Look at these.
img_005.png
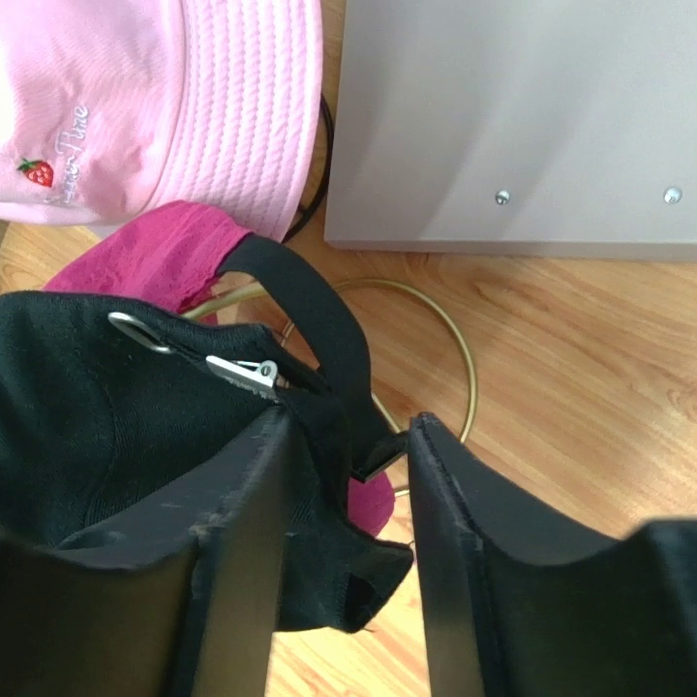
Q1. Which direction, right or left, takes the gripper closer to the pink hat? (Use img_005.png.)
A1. Left.

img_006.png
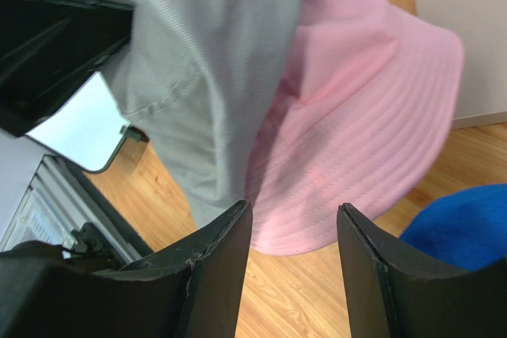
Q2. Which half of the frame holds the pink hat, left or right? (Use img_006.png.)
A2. Right.

